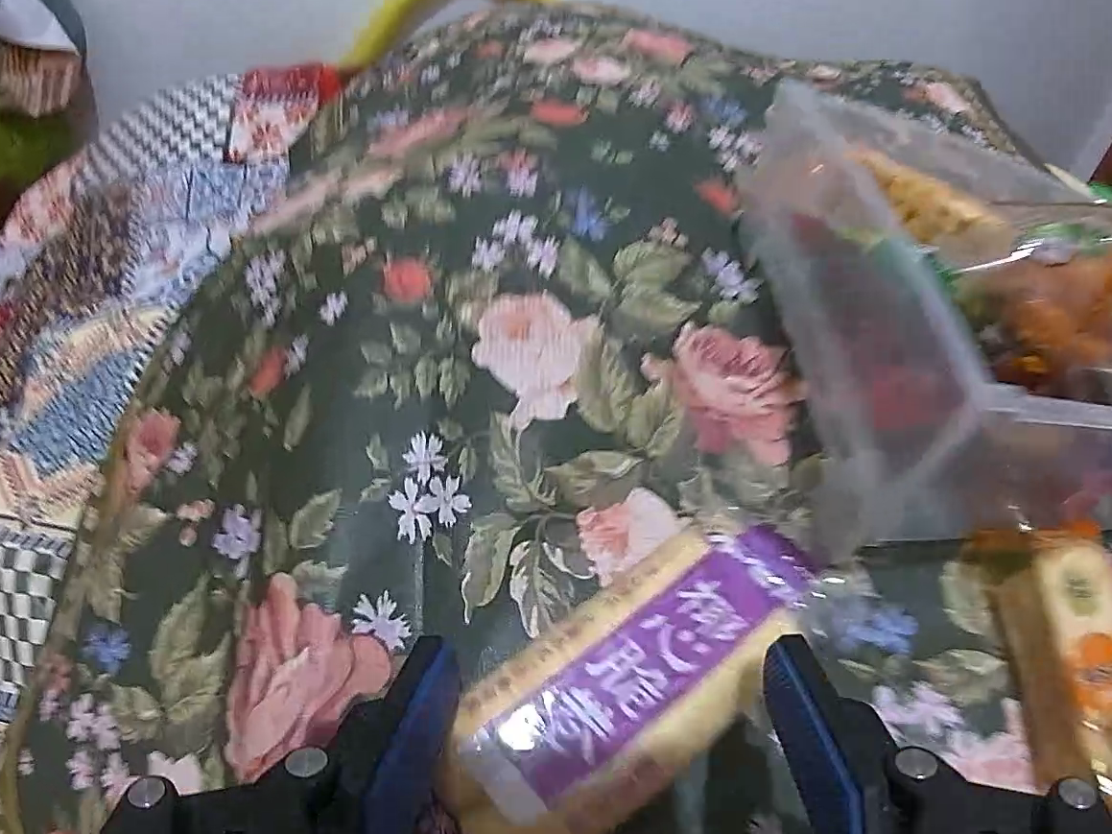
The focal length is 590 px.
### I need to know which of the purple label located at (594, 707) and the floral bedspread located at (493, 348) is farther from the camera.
floral bedspread

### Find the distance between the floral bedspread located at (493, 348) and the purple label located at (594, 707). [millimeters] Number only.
108

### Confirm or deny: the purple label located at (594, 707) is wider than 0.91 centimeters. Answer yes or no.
yes

